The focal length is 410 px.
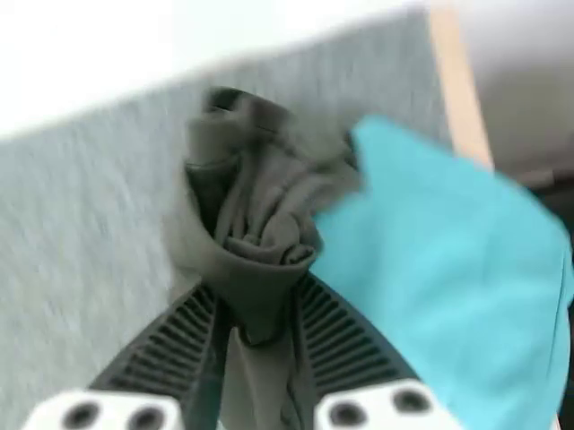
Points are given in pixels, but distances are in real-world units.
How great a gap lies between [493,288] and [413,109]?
128 millimetres

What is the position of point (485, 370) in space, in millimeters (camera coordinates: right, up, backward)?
(111, -87, -222)

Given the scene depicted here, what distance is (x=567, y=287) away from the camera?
8.75 inches

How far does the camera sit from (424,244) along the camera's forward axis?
244 mm

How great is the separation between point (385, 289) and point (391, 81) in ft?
0.478

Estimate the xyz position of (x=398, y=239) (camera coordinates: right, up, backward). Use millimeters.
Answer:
(72, -18, -250)

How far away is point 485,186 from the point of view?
0.243 metres

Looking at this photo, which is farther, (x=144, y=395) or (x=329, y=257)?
(x=329, y=257)

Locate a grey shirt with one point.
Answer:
(255, 224)

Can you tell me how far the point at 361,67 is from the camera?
0.293 m

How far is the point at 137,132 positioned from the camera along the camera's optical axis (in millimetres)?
341

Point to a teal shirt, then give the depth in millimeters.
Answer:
(449, 269), 237 millimeters

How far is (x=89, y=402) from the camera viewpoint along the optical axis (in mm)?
74

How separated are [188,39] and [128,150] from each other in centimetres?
10.3

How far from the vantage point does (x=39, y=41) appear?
14.96 inches

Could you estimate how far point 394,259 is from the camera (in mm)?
249

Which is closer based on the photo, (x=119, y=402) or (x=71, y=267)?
(x=119, y=402)

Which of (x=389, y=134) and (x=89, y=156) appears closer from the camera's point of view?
(x=389, y=134)

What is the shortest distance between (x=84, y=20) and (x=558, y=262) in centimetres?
40.9
